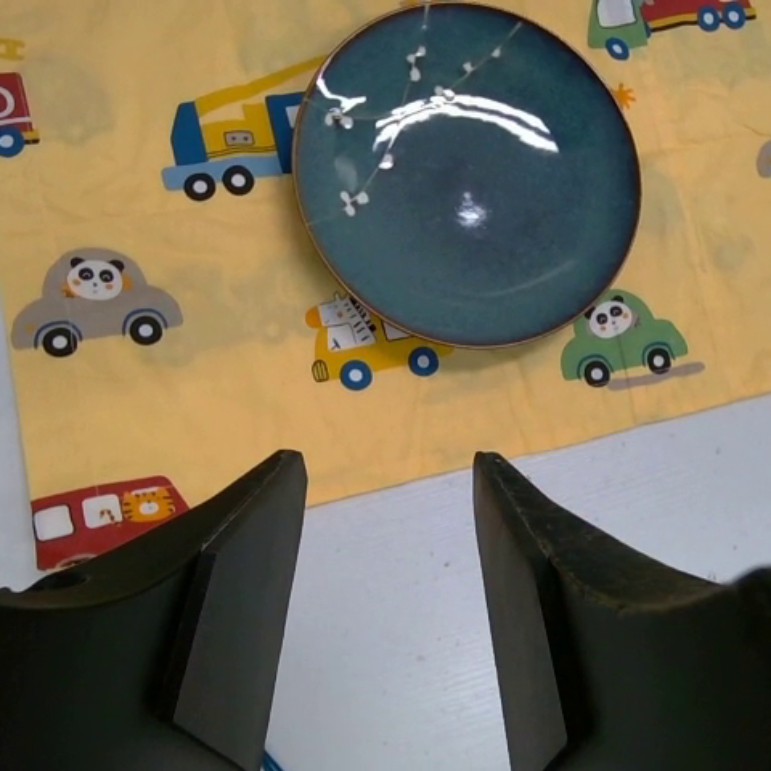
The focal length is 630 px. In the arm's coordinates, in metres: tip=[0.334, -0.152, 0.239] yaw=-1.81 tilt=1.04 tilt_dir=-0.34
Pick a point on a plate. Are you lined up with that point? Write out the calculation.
Plate: at (466, 174)
Going straight down, the gripper lands at: (336, 475)
Offset right in the picture ≈ 0.079 m
Offset up in the picture ≈ 0.187 m
Picture right, in the arm's axes = (cos(yaw), sin(yaw)) = (cos(-1.81), sin(-1.81)) = (-0.237, -0.972)
Picture up, in the arm's axes = (-sin(yaw), cos(yaw)) = (0.972, -0.237)
Move = offset right × picture right + offset up × picture up = 0.079 × (-0.237, -0.972) + 0.187 × (0.972, -0.237) = (0.163, -0.121) m
New position = tip + move = (0.334, -0.152) + (0.163, -0.121) = (0.497, -0.273) m
Length of the move = √(0.163² + (-0.121)²) = 0.203 m
Lined up (within 0.02 m)? 0.203 ≥ 0.02, so no
